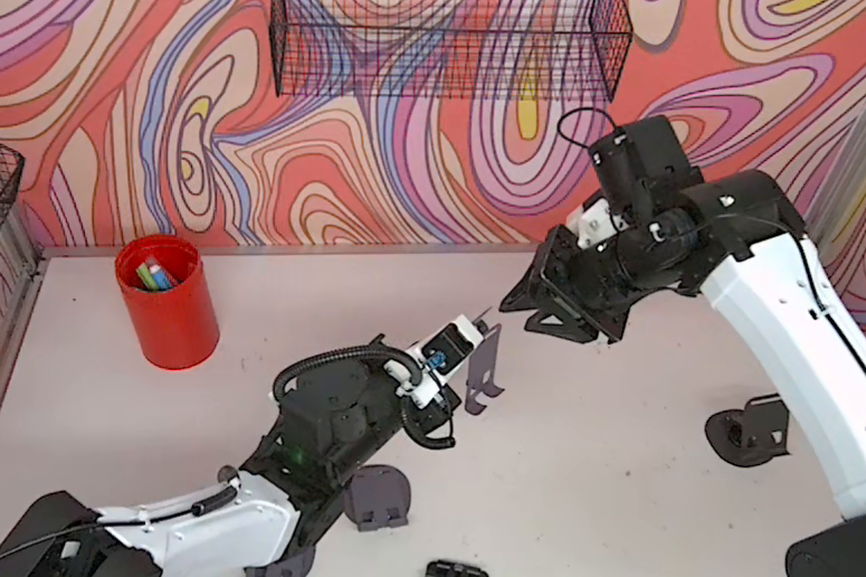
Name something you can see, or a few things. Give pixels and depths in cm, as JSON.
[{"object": "red cylindrical pen cup", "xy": [163, 281], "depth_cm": 104.8}]
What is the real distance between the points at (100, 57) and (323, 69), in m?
0.28
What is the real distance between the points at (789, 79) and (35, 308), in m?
1.06
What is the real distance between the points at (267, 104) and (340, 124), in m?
0.10
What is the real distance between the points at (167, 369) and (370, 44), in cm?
49.8
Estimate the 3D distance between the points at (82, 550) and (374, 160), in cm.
76.7
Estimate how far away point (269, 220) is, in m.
1.23
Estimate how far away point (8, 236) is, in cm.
120.0
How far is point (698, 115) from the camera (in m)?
1.11
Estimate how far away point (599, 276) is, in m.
0.67
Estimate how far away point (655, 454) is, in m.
1.01
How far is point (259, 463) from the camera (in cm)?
68.2
